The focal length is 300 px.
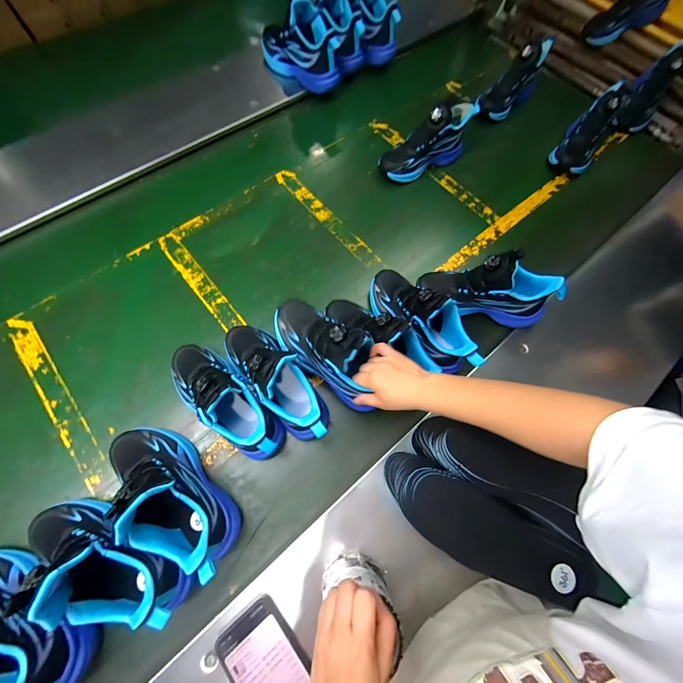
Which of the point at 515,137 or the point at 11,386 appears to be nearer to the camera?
the point at 11,386

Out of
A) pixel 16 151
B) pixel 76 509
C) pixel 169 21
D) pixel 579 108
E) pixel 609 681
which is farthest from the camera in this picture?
pixel 169 21

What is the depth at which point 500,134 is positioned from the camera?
89.5cm

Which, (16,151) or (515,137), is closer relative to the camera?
(16,151)

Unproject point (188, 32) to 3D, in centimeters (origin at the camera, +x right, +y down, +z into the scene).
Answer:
(-93.1, -187.8, 183.3)

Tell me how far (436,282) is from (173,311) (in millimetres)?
506

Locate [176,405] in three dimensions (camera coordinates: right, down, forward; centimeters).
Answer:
(-28.3, 11.0, 51.7)

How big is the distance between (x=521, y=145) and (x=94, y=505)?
1634 mm

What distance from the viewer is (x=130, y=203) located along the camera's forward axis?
0.683 m

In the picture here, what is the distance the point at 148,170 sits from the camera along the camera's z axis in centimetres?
71.1

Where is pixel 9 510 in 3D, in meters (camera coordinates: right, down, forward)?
(-0.497, 0.253, 0.451)

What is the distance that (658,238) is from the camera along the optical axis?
3.287 ft

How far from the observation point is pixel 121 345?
54.1 centimetres

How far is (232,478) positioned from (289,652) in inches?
8.96

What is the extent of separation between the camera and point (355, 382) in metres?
0.427

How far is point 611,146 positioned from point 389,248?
2.583ft

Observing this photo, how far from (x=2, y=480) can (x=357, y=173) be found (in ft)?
2.912

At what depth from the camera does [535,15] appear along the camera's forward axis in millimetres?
1108

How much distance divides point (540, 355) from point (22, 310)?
3.295 feet

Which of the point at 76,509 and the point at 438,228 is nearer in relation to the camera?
the point at 76,509

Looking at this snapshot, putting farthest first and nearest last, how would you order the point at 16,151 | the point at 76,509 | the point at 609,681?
the point at 16,151 → the point at 76,509 → the point at 609,681

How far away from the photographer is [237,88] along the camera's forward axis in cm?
84.8

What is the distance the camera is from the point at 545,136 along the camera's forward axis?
111.9 centimetres
